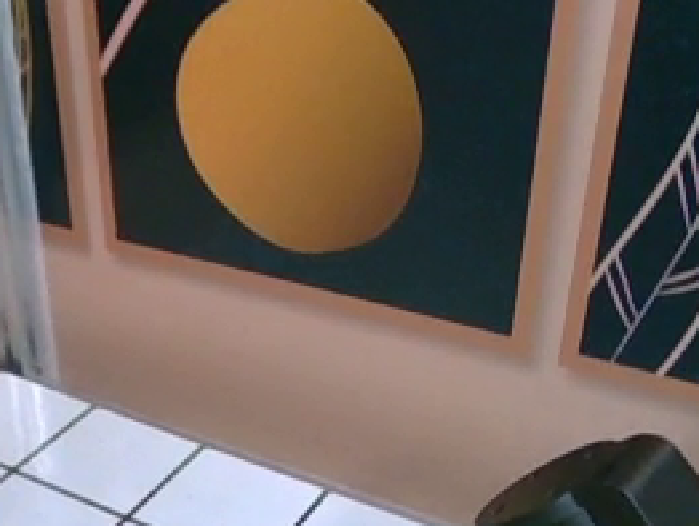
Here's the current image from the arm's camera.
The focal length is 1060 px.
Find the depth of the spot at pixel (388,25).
About 64.2 cm.
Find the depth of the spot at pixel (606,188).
About 62.4 cm.
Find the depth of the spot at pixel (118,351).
About 84.3 cm.
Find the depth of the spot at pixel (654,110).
About 59.6 cm.
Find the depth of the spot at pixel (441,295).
About 69.5 cm.
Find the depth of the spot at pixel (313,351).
About 75.6 cm.
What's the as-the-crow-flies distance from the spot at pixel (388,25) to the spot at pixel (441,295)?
About 17.0 cm.
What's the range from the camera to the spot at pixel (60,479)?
About 70.4 cm.
